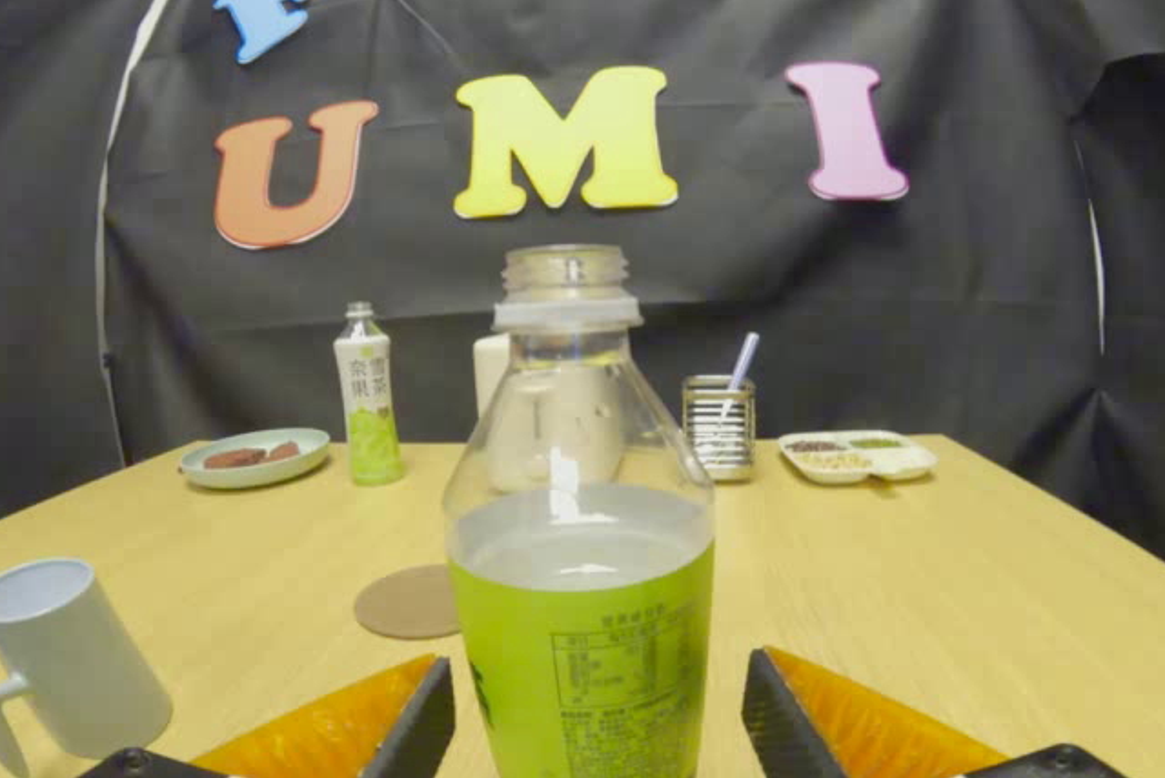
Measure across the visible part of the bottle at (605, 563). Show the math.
Actual span ≈ 5.6 cm
Endpoints: (450, 563), (710, 563)
Span in pixels = 710 − 450 = 260 px
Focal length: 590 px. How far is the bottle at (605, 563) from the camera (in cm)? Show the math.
Distance from the camera = focal length × actual span / span in pixels = 590 × 5.6 / 260 = 12.7 cm
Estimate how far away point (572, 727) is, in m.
0.12
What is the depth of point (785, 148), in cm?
72.2
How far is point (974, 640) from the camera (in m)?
0.25
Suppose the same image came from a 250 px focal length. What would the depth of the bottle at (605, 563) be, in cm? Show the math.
Distance from the camera = focal length × actual span / span in pixels = 250 × 5.6 / 260 = 5.4 cm
